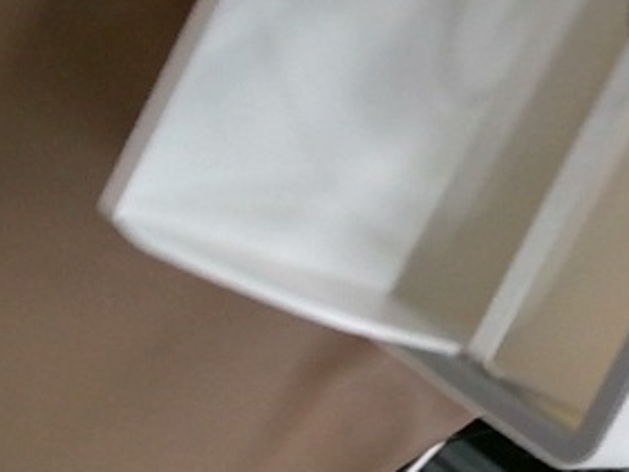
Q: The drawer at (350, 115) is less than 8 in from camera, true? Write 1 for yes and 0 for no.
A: 0
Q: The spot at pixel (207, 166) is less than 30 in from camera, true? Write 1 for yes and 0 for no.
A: 1
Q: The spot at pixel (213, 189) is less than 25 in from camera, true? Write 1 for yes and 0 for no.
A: 1
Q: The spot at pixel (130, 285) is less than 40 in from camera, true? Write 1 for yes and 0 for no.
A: 1
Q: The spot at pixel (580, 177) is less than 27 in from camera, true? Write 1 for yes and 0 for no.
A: 1
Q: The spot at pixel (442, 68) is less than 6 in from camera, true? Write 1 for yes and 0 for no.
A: 0
